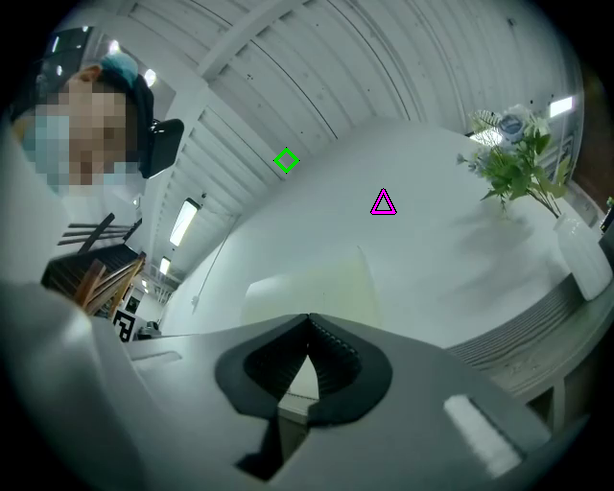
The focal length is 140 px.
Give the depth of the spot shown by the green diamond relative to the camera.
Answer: approx. 1.277 meters
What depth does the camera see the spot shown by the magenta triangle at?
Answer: approx. 0.400 meters
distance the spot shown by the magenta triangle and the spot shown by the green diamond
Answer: approx. 1.192 meters
